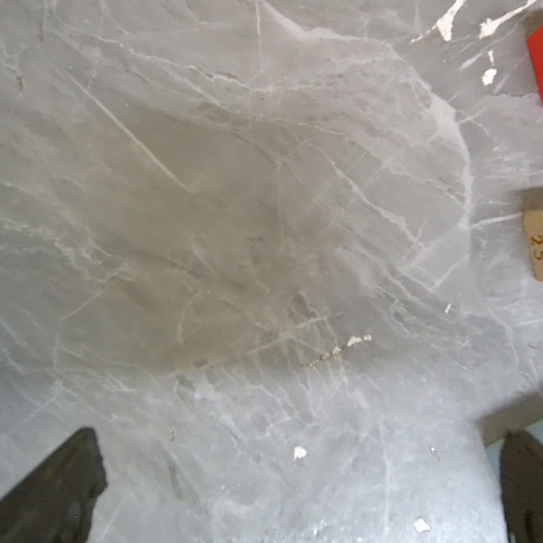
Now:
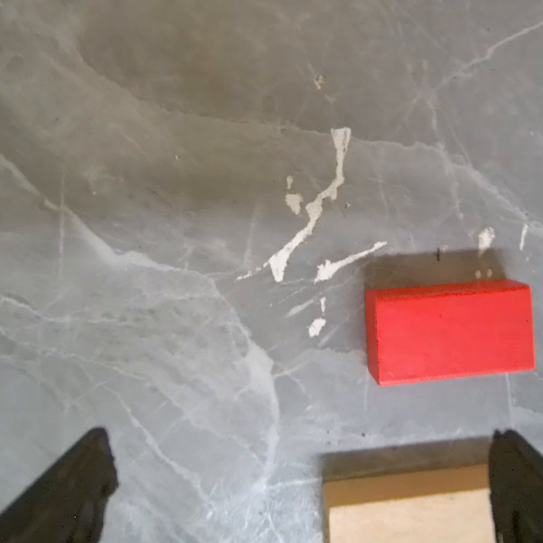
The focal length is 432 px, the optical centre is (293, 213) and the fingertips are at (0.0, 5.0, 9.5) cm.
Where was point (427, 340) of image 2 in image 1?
out of view
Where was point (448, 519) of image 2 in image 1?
out of view
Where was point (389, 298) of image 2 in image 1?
out of view
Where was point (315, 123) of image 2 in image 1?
out of view
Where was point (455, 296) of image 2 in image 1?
out of view
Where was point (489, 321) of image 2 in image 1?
out of view
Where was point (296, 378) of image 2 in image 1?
[479, 123]
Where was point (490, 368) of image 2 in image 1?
out of view
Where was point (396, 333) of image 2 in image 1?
out of view
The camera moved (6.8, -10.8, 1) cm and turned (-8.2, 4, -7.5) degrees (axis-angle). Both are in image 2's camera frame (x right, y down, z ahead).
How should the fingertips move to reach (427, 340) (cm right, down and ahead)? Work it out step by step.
Match in image 1: out of view, so can't triangulate
Depth by eye ≈ 15.5 cm
Right of the camera ≈ 4.8 cm
Down from the camera ≈ 4.3 cm
Offset = (right, down, depth) - fingertips = (4.8, 4.3, 15.5) - (0.0, 5.0, 9.5) = (4.8, -0.7, 6.0) cm
Between the fingers? no
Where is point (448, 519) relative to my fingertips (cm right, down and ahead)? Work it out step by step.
Match in image 1: out of view, so can't triangulate
Depth by eye ≈ 15.6 cm
Right of the camera ≈ 5.6 cm
Down from the camera ≈ 10.4 cm
Offset = (right, down, depth) - fingertips = (5.6, 10.4, 15.6) - (0.0, 5.0, 9.5) = (5.6, 5.4, 6.1) cm
Between the fingers? no
